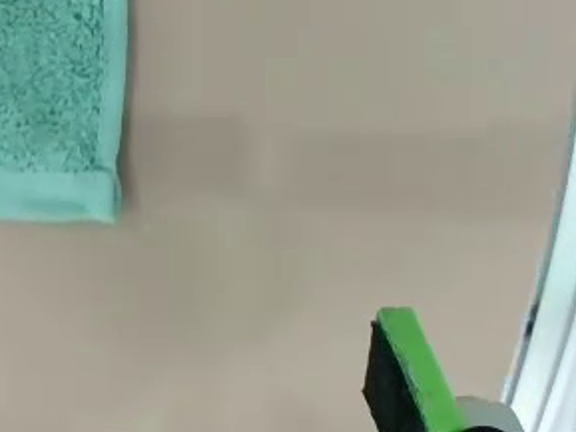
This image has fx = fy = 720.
From the camera's point of view, is the spot at pixel (x=545, y=100) more than 20 cm away?
Yes.

Report the point-to-point distance between the spot at pixel (x=393, y=140) and the spot at pixel (x=266, y=247).
A straight line from the spot at pixel (x=393, y=140) to the spot at pixel (x=266, y=247) would be 5.7 cm long.

Work out how far the spot at pixel (x=421, y=235) is from the camera's viewpoint.
The camera's distance to the spot at pixel (x=421, y=235) comes out to 25.5 cm.

What's the as-the-crow-flies distance from the spot at pixel (x=427, y=6) to the spot at pixel (x=421, y=235)?
The spot at pixel (x=421, y=235) lies at a distance from the spot at pixel (x=427, y=6) of about 8.0 cm.

How far away from the viewer does the spot at pixel (x=190, y=46) sit?
The spot at pixel (x=190, y=46) has a depth from the camera of 22.1 cm.

What distance is the spot at pixel (x=427, y=6) from the camera at?
The camera's distance to the spot at pixel (x=427, y=6) comes out to 22.4 cm.

Please tell me the depth of the spot at pixel (x=266, y=247) as seen from the camera.
The z-distance from the camera to the spot at pixel (x=266, y=247) is 25.0 cm.

